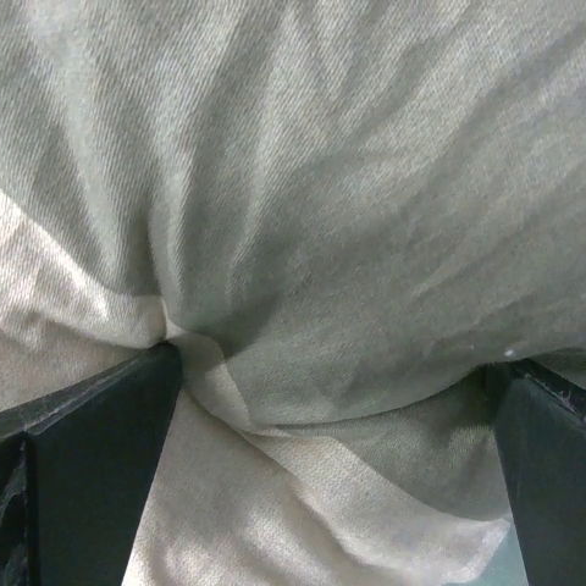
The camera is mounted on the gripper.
Lateral offset, tool tip to the cloth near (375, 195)?
Answer: 1.1 cm to the right
Along the approach axis, how far is the cloth ahead of the jaws?
Answer: about 0.7 cm
